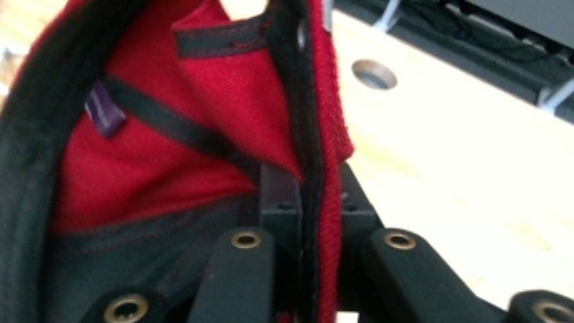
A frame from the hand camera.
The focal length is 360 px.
real length of the purple tag: 2 centimeters
